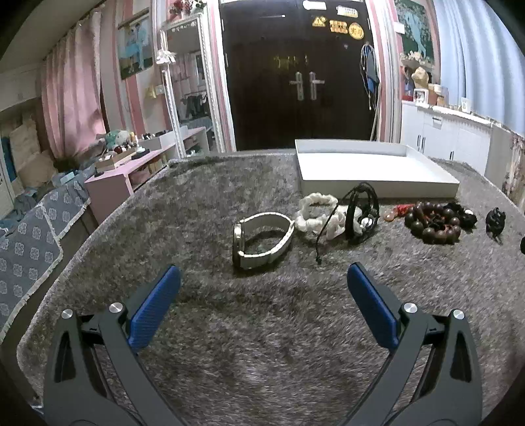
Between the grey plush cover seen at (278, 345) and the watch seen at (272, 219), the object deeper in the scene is the watch.
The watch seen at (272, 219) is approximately 6.1 cm in width.
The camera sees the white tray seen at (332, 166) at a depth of 40.8 cm.
